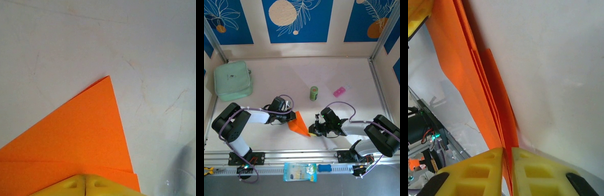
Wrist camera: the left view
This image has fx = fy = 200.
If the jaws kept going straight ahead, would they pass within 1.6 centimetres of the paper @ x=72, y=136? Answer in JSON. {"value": false}
